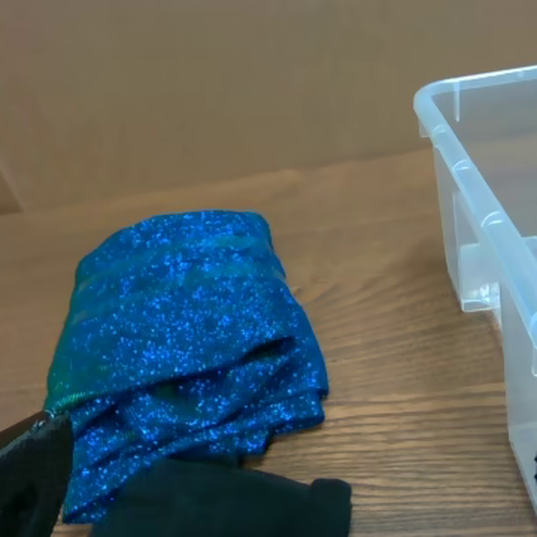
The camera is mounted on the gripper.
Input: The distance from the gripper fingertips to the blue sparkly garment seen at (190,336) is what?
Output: 19.8cm.
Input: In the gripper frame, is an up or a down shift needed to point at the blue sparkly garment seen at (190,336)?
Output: Down.
